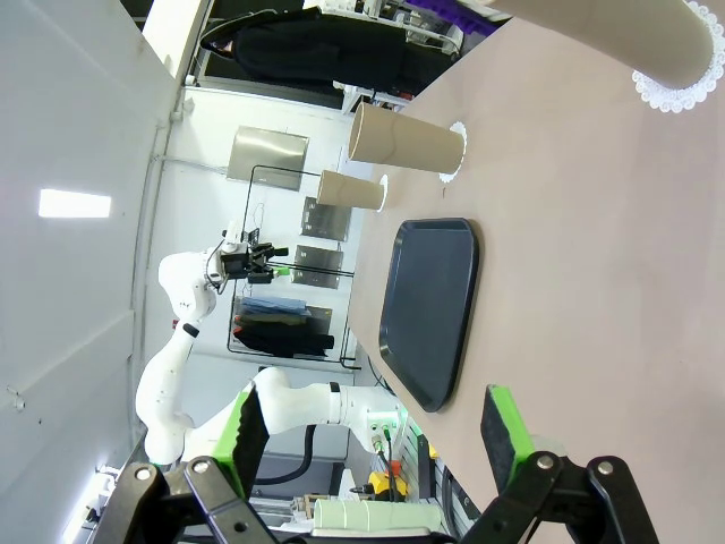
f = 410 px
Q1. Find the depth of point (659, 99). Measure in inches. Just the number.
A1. 8.9

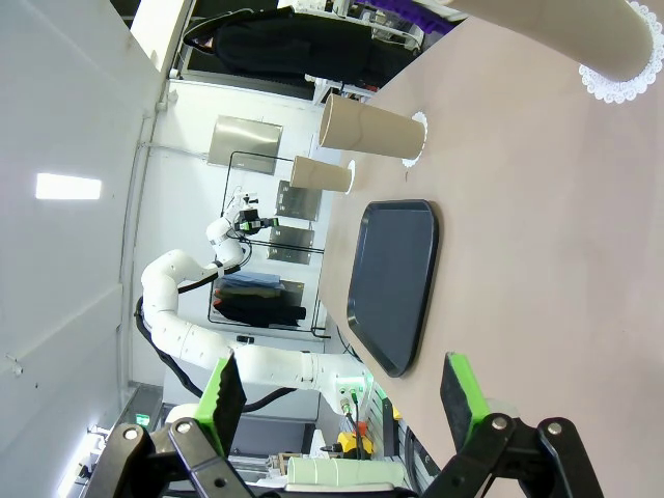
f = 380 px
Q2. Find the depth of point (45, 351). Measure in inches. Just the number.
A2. 87.4

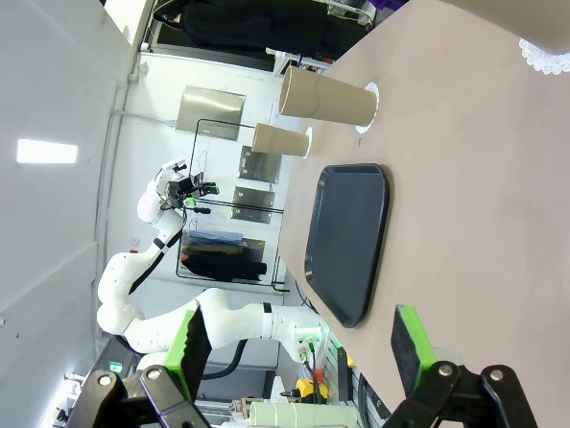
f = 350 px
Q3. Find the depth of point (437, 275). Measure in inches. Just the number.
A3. 13.9

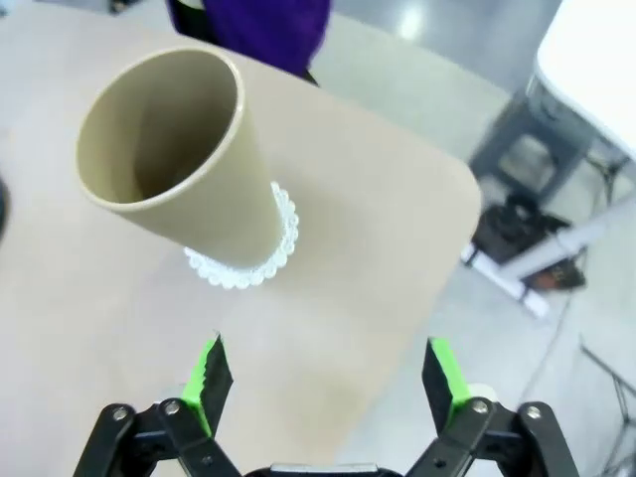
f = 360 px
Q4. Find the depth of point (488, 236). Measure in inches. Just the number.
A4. 39.1

